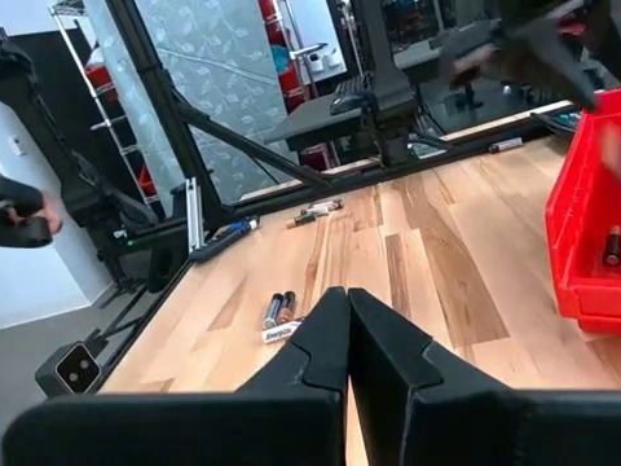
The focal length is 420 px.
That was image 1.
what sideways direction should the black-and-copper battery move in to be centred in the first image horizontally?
left

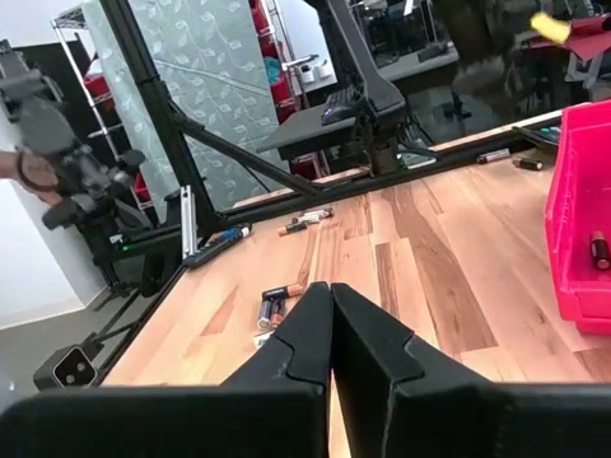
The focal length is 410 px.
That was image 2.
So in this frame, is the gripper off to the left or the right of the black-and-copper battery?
left

